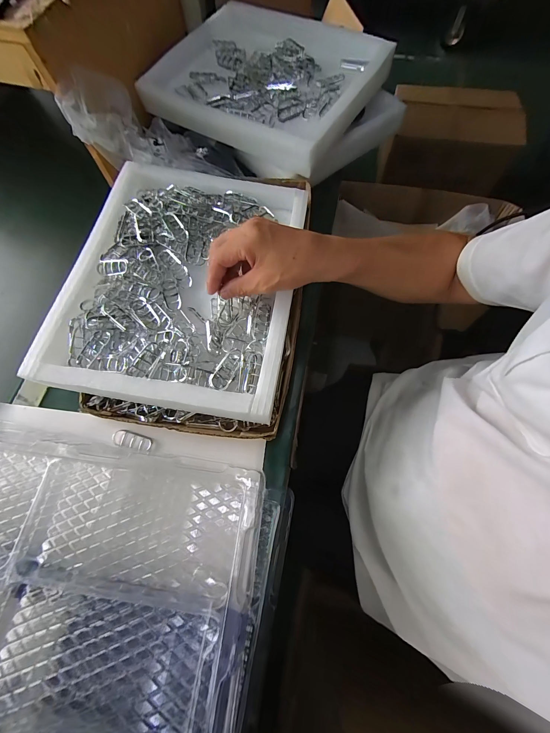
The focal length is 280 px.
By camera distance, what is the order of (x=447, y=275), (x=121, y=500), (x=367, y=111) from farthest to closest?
(x=367, y=111) → (x=447, y=275) → (x=121, y=500)

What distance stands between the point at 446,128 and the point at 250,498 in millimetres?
1665

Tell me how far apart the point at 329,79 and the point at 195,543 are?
699mm

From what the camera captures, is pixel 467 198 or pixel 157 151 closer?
pixel 157 151

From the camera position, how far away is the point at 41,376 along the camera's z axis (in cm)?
30.9

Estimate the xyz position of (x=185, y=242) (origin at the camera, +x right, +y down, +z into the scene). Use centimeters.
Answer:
(-12.5, -17.3, 39.2)

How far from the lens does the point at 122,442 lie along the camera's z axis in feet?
1.180

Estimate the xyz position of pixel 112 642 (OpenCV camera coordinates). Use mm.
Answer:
(-138, 235, 240)

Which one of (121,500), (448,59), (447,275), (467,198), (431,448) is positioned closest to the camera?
(121,500)

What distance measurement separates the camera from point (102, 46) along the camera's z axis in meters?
0.407

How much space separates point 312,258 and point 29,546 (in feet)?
1.290

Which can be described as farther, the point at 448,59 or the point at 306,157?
the point at 448,59

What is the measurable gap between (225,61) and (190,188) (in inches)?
11.97

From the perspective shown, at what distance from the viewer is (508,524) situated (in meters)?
0.236

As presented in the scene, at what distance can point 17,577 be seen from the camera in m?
0.259

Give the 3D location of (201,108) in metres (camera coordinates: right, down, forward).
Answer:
(-0.120, -0.422, 0.461)

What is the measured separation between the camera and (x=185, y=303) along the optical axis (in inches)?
14.57

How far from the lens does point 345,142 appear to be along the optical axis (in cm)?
49.4

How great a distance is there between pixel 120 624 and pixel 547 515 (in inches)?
14.12

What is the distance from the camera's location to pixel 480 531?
0.843ft

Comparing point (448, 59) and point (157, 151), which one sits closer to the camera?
point (157, 151)

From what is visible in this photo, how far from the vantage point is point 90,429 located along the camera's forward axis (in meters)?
0.367
